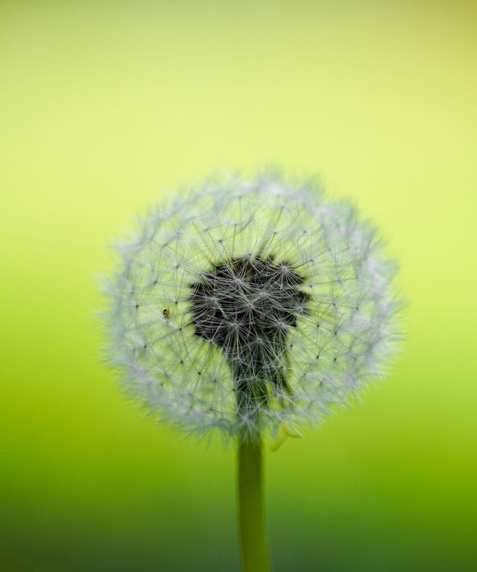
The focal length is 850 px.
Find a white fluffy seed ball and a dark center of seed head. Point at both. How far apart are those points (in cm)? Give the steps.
White fluffy seed ball: at (250, 308), depth ≈ 12.7 cm
Dark center of seed head: at (250, 322), depth ≈ 12.7 cm
Offset in the image plane ≈ 0.2 cm
Depth offset = 12.7 − 12.7 = 0.0 cm
Distance = √(offset in the image plane² + depth offset²) = √(0.2² + 0.0²) = 0.2 cm
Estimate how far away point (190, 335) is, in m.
0.131
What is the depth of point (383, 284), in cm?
13.4
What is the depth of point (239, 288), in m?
0.128
